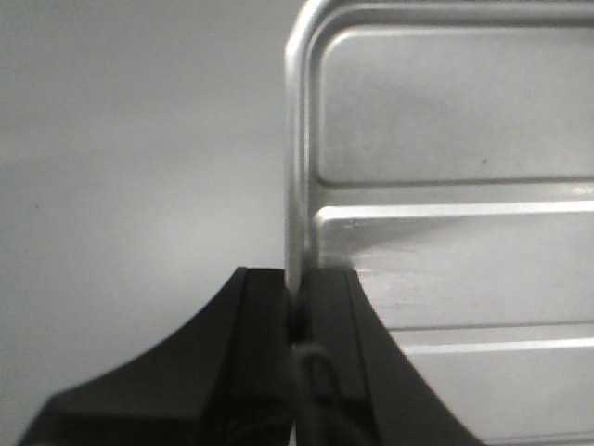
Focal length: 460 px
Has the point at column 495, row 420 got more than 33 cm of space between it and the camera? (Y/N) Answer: N.
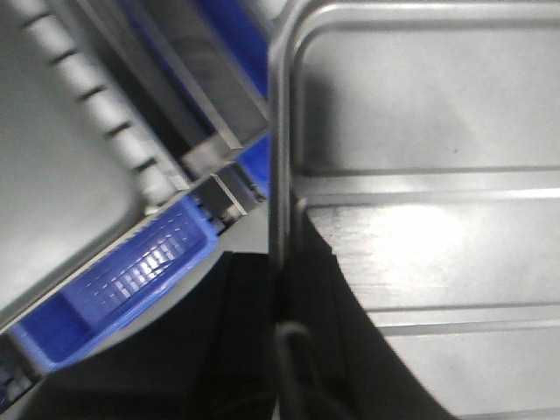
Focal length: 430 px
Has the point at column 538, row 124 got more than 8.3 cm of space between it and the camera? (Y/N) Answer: Y.
